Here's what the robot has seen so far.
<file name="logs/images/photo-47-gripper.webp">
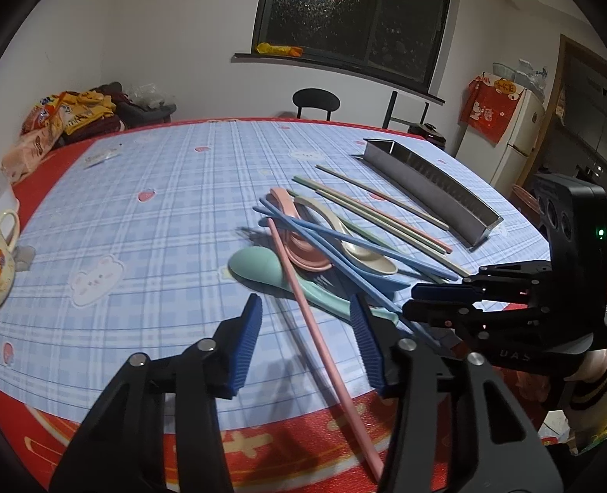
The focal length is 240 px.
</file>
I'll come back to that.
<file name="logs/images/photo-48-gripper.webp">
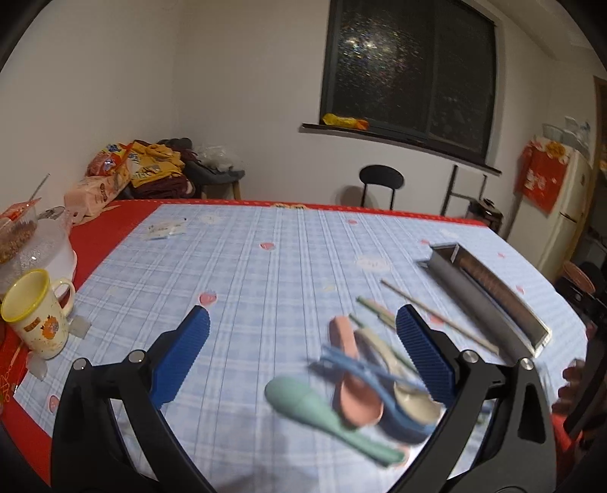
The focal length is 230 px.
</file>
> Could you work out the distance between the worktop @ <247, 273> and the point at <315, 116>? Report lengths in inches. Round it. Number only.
43
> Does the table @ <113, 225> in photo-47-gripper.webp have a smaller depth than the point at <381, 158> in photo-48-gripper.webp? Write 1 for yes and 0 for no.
1
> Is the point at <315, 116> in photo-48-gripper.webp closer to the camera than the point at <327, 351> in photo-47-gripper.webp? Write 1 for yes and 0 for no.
0
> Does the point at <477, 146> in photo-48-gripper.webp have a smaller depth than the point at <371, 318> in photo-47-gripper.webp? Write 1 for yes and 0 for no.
0
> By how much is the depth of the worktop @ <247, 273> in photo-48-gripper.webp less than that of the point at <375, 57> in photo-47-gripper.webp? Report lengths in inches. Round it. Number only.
34
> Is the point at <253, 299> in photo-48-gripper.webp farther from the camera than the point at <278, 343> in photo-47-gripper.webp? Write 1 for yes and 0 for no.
1
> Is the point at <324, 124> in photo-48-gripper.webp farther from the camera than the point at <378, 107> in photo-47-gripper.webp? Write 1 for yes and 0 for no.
0
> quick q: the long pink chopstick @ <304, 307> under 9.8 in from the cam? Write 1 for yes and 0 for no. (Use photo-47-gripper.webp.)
1
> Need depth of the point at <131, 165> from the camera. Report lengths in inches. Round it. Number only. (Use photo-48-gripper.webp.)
24
